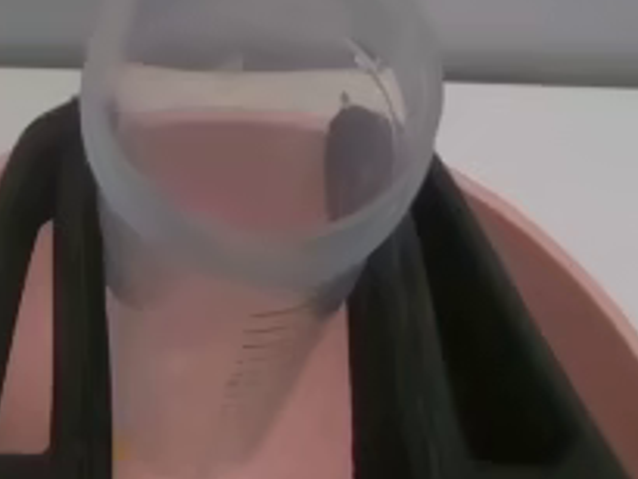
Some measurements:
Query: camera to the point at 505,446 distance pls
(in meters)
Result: 0.092
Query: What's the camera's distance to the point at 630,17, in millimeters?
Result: 279
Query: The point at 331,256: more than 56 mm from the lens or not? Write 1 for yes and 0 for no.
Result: 1
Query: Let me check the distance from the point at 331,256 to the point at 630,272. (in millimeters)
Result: 188
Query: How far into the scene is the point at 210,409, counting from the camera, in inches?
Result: 5.5
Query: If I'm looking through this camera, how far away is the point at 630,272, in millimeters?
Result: 272
